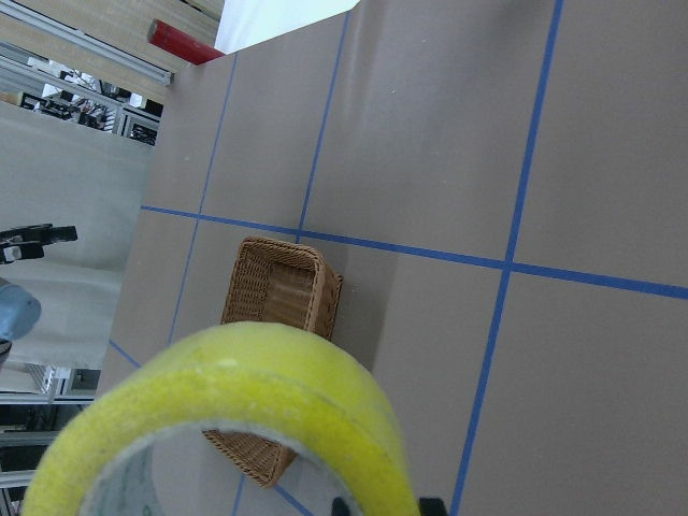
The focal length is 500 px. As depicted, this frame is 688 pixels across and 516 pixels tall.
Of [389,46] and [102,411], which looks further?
[389,46]

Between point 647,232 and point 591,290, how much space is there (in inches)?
2.84

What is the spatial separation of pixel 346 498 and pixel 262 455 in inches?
27.50

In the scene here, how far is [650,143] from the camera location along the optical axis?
1.528 ft

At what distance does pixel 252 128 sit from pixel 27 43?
1.159 m

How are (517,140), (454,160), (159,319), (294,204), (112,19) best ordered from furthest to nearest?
1. (112,19)
2. (159,319)
3. (294,204)
4. (454,160)
5. (517,140)

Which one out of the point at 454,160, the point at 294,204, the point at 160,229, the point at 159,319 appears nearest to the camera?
the point at 454,160

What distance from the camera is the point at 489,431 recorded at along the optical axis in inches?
20.83

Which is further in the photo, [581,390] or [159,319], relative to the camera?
[159,319]

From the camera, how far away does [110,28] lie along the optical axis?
1.736 meters

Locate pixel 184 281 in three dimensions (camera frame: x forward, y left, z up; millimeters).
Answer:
(1153, 371, -58)

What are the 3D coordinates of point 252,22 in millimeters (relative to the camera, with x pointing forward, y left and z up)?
(1404, 261, 664)

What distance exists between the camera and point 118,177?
1947 millimetres

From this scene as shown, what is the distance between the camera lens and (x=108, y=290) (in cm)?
198.4

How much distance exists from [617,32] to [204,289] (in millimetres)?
865

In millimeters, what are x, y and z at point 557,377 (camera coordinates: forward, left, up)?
(488, -210, -120)

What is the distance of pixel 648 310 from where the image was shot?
1.448ft

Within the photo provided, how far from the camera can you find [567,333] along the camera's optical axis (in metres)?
0.490

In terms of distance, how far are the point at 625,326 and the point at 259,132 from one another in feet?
2.557

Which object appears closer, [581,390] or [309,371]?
[309,371]

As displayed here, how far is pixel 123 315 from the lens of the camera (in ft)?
4.619

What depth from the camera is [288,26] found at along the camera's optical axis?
1241 mm
